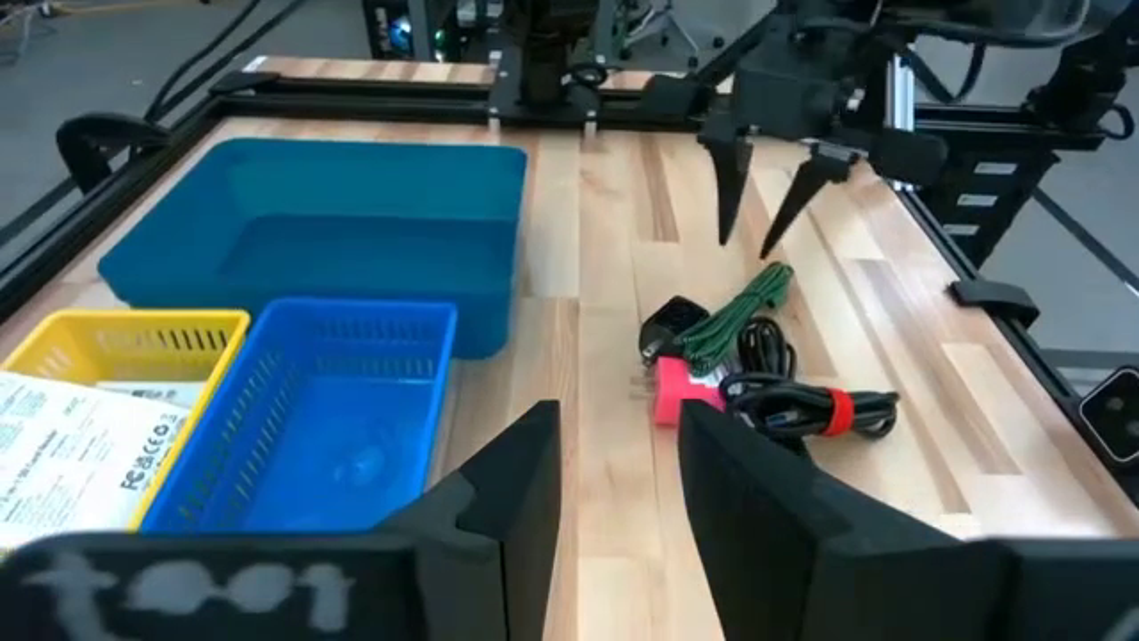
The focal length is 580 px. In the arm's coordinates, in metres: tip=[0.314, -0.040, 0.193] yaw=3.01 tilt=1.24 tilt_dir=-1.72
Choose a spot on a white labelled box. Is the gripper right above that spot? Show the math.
White labelled box: at (73, 444)
Where the gripper would land: below the picture
Gap right in the picture ≈ -0.238 m
Gap up in the picture ≈ 0.099 m
Picture right, in the arm's axes = (cos(yaw), sin(yaw)) = (cos(3.01), sin(3.01)) = (-0.991, 0.131)
Picture up, in the arm's axes = (-sin(yaw), cos(yaw)) = (-0.131, -0.991)
Move = gap right * picture right + gap up * picture up = -0.238 * (-0.991, 0.131) + 0.099 * (-0.131, -0.991) = (0.223, -0.129) m
Target = tip + move = (0.314, -0.040) + (0.223, -0.129) = (0.537, -0.169) m
Length of the move = sqrt(0.223^2 + (-0.129)^2) = 0.258 m
Lined up (within 0.02 m)? 0.258 >= 0.02, so no
